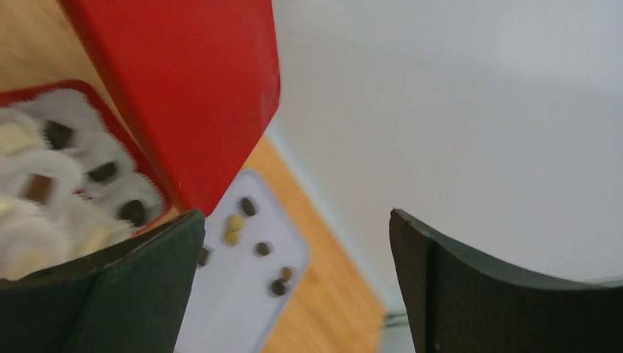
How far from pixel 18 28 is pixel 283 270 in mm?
484

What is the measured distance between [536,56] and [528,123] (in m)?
0.105

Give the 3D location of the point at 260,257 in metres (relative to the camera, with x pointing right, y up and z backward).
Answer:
(-0.085, -0.135, -0.530)

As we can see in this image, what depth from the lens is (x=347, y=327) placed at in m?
0.661

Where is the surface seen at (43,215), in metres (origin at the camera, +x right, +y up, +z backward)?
(-0.258, -0.038, -0.300)

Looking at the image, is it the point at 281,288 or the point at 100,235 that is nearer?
the point at 100,235

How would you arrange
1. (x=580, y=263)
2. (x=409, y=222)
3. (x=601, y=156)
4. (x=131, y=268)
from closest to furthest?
(x=131, y=268) → (x=409, y=222) → (x=601, y=156) → (x=580, y=263)

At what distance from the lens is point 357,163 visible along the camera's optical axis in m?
0.673

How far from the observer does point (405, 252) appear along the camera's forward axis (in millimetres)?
125

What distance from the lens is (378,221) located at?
721 mm

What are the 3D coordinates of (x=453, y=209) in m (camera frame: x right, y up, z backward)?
(0.287, -0.066, -0.645)

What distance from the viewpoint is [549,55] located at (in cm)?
47.2

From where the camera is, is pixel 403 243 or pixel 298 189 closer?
pixel 403 243

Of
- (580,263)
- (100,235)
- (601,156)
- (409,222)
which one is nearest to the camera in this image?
(409,222)

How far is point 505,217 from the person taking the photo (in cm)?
61.3

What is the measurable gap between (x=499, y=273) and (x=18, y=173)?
0.389m

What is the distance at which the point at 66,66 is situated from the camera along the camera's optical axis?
0.386 m

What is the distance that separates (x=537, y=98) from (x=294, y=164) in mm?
459

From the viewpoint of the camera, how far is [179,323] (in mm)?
120

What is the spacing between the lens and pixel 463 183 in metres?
0.613

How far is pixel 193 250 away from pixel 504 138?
0.575m

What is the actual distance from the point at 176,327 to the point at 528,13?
1.903ft

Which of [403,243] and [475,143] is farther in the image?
[475,143]
